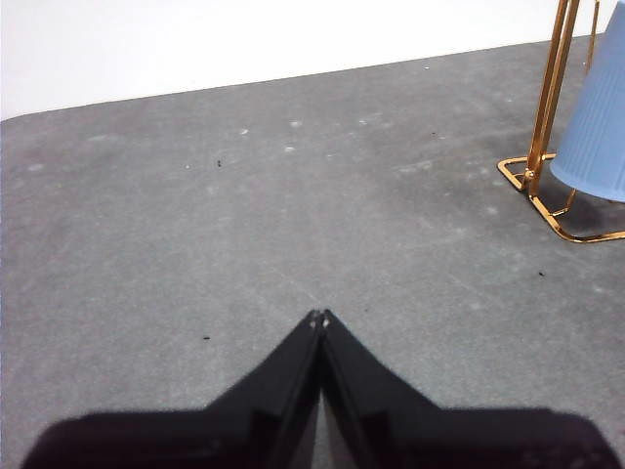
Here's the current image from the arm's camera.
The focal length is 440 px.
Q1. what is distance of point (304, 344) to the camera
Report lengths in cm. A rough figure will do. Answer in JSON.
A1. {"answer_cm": 10}

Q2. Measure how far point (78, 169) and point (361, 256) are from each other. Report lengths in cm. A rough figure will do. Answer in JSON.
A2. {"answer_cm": 35}

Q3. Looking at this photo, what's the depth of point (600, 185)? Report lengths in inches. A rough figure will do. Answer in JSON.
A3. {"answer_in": 11}

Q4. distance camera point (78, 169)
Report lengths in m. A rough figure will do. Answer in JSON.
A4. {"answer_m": 0.49}

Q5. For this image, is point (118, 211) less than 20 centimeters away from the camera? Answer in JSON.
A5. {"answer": false}

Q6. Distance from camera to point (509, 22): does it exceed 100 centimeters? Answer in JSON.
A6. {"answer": false}

